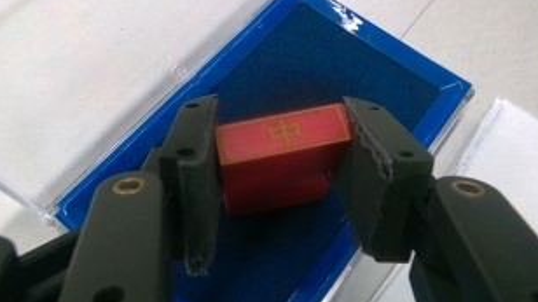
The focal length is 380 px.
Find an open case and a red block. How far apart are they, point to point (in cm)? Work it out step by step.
Open case: at (371, 79), depth ≈ 14.4 cm
Red block: at (280, 159), depth ≈ 8.4 cm
Difference across the image ≈ 5.0 cm
Depth difference = 14.4 − 8.4 = 6.0 cm
Total distance = √(difference across the image² + depth difference²) = √(5.0² + 6.0²) = 7.8 cm
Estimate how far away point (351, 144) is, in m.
0.087
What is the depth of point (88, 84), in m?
0.156
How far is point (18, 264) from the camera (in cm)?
5.8
